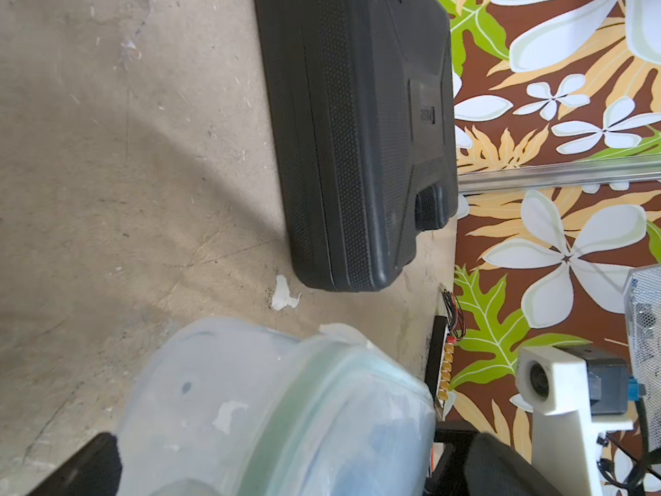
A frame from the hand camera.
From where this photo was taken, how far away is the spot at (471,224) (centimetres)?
82.3 cm.
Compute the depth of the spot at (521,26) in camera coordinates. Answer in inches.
18.5 in.
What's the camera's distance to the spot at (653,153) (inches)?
26.7 in.
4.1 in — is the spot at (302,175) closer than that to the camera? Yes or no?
No.
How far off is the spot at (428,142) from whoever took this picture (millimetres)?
281 mm.
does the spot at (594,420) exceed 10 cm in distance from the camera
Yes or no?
Yes.
